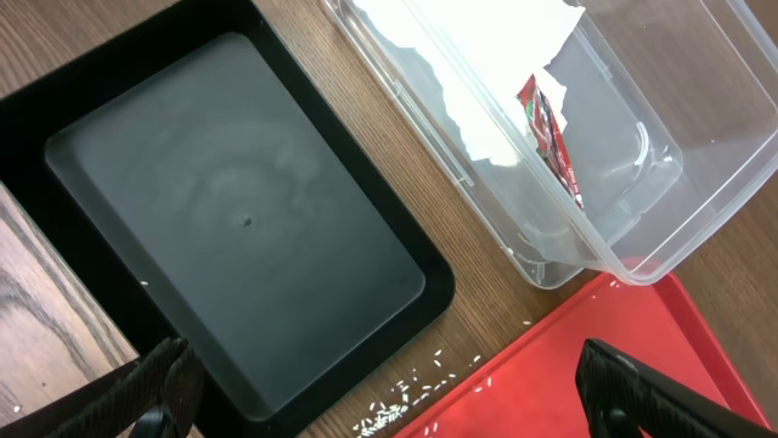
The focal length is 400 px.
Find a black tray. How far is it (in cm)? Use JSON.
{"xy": [192, 178], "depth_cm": 28.5}
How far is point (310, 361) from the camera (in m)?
0.289
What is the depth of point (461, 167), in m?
0.321
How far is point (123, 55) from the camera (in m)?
0.269
